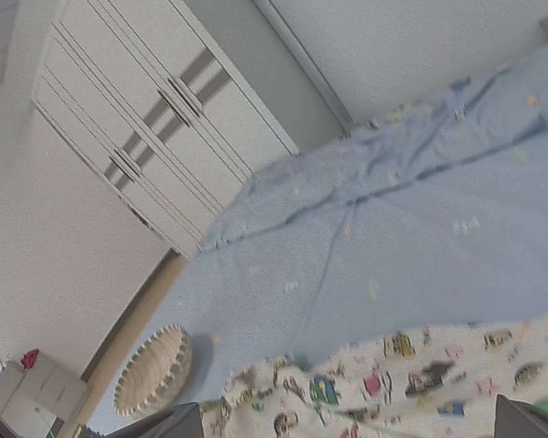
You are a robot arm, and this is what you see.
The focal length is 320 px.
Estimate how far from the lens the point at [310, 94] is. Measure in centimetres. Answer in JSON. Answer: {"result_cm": 173.2}
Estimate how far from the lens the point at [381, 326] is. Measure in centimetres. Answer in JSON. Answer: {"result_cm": 46.2}
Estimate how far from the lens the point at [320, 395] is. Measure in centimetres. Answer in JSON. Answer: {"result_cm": 38.5}
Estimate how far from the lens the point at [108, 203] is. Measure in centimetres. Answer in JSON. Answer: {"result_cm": 344.9}
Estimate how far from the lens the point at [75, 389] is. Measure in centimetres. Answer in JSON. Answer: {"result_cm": 250.3}
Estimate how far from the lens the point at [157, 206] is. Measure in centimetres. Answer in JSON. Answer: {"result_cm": 235.1}
